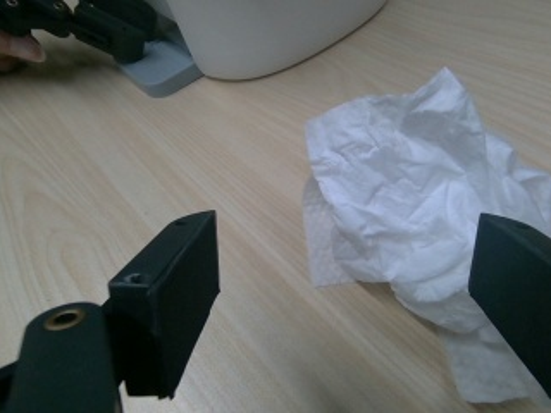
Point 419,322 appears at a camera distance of 134 millimetres.
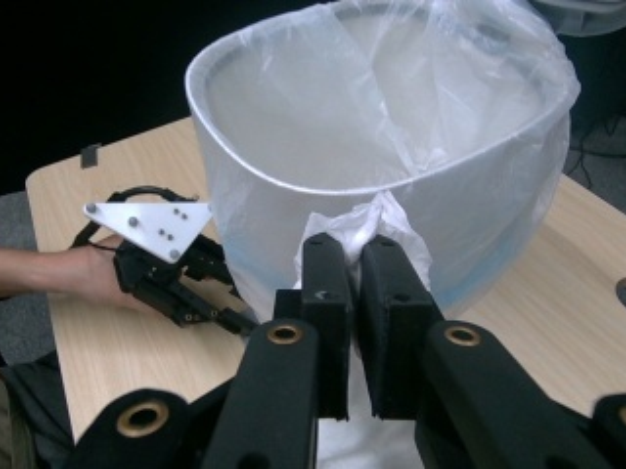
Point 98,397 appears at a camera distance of 366 millimetres.
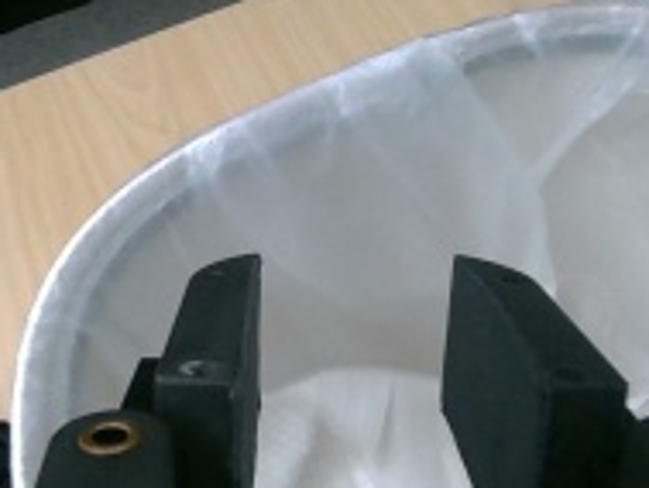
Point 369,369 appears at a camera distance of 240 millimetres.
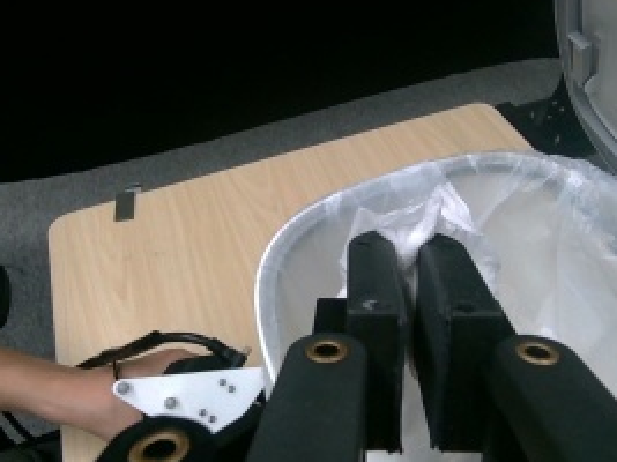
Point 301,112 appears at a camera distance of 1527 millimetres.
